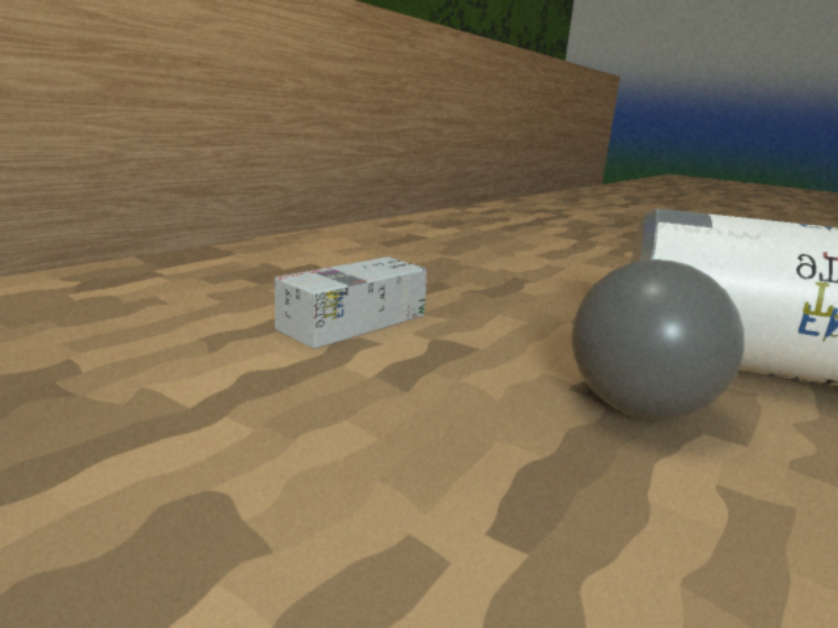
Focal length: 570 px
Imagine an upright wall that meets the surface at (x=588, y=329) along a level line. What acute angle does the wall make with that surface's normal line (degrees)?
78
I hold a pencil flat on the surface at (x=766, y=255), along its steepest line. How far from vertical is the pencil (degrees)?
43
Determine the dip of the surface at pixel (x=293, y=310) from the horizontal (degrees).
90
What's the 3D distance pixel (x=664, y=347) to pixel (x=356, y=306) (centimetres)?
13.2
